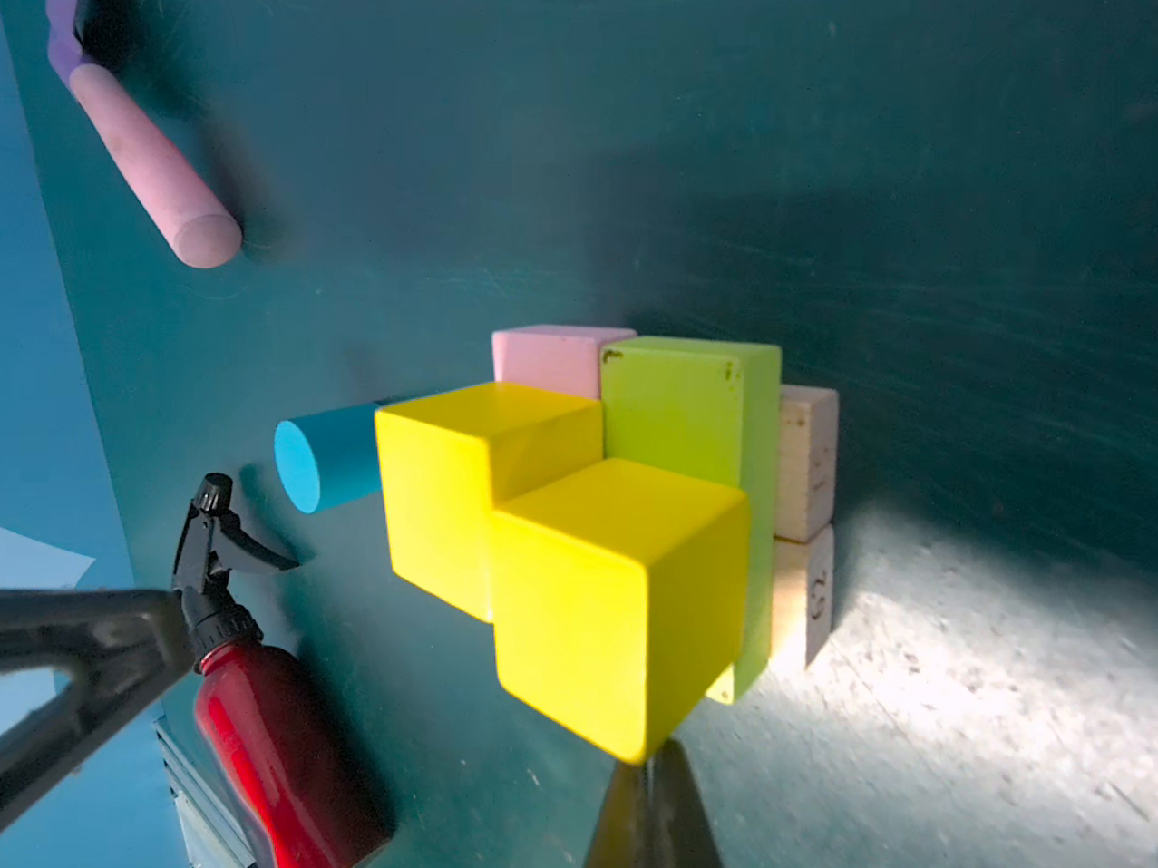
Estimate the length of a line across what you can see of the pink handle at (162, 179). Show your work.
Actual size ≈ 10.7 cm
Edge pixels: (77, 67), (224, 262)
Size in the image = √((224 - 77)² + (262 - 67)²) = 244 px
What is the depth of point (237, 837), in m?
0.482
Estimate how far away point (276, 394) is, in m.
0.273
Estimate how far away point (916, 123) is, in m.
0.101
